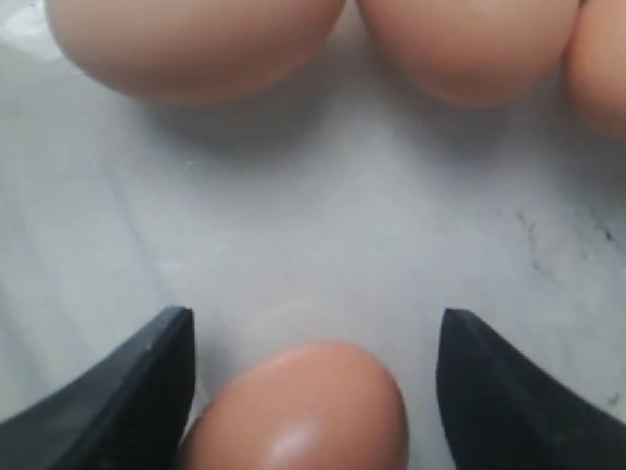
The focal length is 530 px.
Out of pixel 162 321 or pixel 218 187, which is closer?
pixel 162 321

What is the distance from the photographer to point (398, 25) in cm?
9.8

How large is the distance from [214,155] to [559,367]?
0.11 meters

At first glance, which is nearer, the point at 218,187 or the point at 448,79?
the point at 448,79

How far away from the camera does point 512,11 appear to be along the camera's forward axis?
95mm

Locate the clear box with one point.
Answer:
(304, 215)

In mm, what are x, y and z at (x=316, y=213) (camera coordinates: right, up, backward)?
(1, 6, -139)

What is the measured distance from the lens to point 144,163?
5.28 inches

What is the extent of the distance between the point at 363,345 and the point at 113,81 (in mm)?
89

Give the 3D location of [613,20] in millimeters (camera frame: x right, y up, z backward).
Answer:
(57, 41, -99)

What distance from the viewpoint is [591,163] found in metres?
0.14

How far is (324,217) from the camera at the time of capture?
0.14 m

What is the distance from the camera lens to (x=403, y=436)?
0.10m

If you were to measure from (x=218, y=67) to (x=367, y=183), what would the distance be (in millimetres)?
57

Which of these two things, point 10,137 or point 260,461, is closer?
point 260,461

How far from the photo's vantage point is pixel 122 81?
0.10 metres

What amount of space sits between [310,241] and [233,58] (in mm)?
58

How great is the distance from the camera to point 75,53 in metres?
0.10
